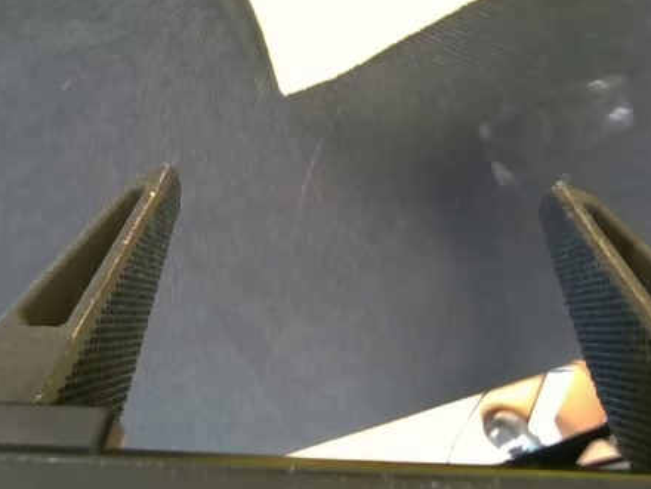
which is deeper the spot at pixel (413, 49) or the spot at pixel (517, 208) spot at pixel (517, 208)
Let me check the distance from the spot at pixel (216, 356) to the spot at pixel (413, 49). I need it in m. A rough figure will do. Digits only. 0.20
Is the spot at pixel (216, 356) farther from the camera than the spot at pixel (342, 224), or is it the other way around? spot at pixel (216, 356)
